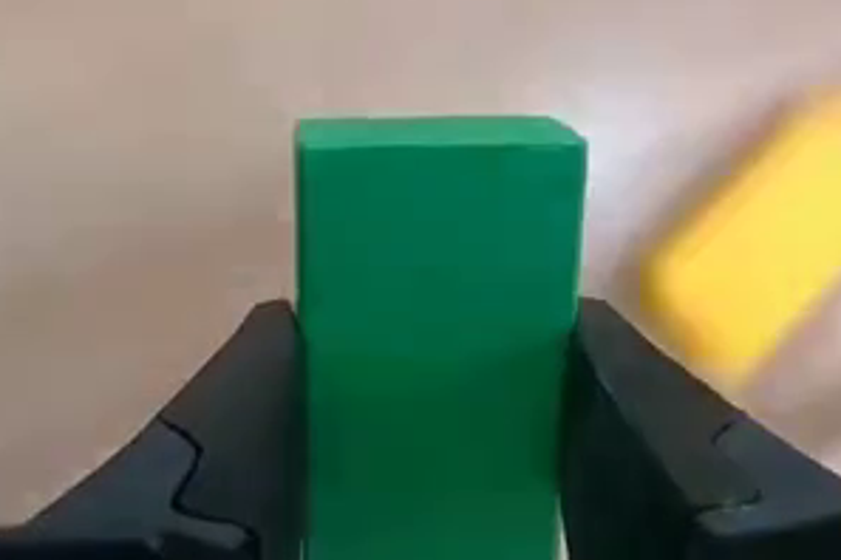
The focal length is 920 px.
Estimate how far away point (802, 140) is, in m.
0.206
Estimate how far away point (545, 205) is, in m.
0.093
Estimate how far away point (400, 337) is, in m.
0.095
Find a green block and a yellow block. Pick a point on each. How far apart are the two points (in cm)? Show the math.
Green block: pixel (440, 199), depth ≈ 9.2 cm
Yellow block: pixel (822, 190), depth ≈ 20.5 cm
Gap across the image ≈ 10.0 cm
Depth gap = 20.5 − 9.2 = 11.3 cm
Distance = √(gap across the image² + depth gap²) = √(10.0² + 11.3²) = 15.1 cm
